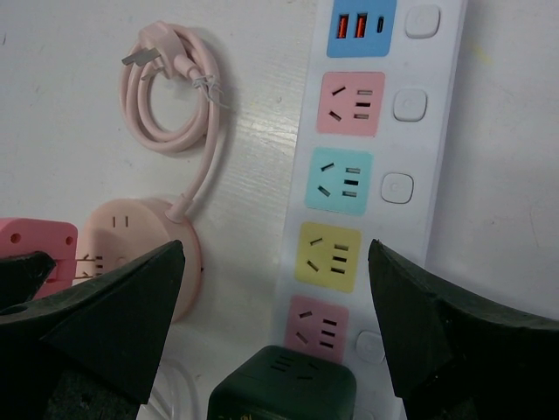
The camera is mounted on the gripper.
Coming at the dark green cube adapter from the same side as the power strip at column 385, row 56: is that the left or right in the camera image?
right

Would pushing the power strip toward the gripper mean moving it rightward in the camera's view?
no

